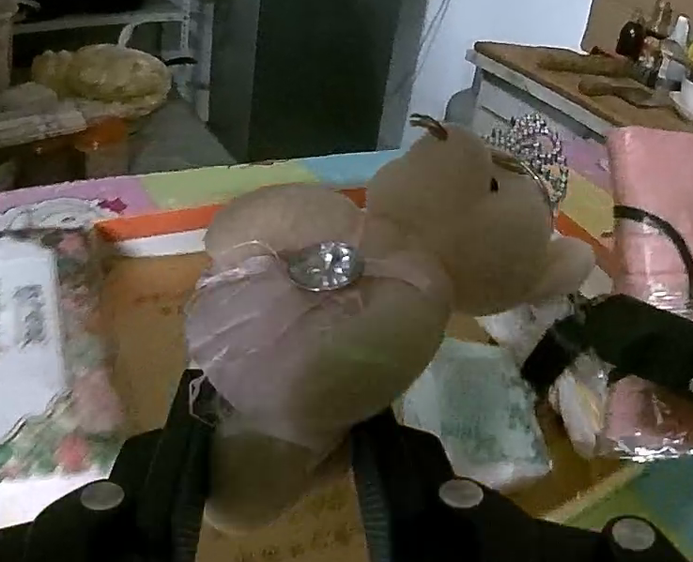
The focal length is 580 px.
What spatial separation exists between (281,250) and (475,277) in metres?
0.040

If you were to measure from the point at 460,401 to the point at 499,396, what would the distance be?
0.063ft

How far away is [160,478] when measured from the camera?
8.4cm

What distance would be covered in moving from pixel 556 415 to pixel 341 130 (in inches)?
81.67

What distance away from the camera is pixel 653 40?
1273 millimetres

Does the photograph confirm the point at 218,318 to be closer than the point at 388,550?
No

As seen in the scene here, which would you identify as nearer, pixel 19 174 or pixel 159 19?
pixel 19 174

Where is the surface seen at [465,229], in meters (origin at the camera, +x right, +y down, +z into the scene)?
(0.024, -0.010, 0.113)

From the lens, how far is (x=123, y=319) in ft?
0.899

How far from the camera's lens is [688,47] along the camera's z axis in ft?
3.933

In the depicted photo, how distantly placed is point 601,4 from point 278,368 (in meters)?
1.726

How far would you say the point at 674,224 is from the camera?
0.474 ft

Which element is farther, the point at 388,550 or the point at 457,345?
the point at 457,345

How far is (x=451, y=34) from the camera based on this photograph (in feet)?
6.600

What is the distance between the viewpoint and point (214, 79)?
2109 mm

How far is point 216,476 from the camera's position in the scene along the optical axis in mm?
98

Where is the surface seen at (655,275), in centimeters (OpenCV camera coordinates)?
(8.6, 0.0, 14.4)

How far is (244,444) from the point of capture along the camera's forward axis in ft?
0.316

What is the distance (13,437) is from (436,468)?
0.425 ft

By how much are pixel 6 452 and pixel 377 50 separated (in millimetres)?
2162

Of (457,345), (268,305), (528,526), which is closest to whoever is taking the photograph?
(528,526)

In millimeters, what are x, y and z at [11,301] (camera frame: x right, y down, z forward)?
(-126, 10, 192)

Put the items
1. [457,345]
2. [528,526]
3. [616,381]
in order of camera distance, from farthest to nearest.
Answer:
[457,345], [616,381], [528,526]
